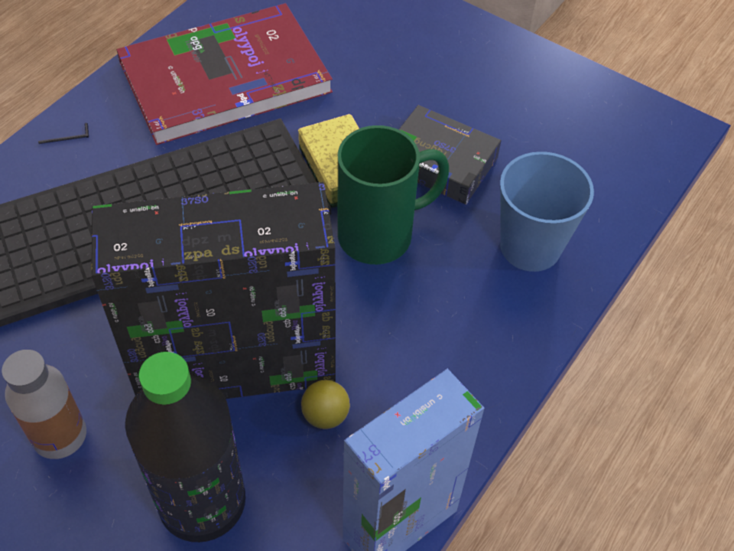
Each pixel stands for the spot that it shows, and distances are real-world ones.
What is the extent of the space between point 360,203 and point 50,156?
0.346 m

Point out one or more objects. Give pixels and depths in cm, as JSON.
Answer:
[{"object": "book", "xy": [222, 73], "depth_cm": 100.9}, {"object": "ball", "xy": [325, 404], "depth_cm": 76.5}]

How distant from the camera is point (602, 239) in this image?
3.010 ft

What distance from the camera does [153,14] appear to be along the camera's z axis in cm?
205.7

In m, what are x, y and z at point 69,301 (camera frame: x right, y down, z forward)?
(-0.266, 0.023, 0.855)

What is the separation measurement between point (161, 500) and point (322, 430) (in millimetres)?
160

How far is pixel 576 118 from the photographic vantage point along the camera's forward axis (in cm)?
101.0

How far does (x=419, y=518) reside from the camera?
2.285 ft

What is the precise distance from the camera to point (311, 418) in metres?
0.771

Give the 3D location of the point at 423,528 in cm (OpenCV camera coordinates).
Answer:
(4.3, 19.2, 72.4)

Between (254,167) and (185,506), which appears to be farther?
(254,167)

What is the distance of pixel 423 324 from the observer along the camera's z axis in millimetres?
856

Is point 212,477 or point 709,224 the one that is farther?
point 709,224

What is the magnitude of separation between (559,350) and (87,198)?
1.516 ft

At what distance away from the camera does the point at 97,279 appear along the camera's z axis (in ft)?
2.117

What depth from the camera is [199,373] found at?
30.19 inches

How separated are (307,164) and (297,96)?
0.297 ft

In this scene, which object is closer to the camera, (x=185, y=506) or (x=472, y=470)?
(x=185, y=506)
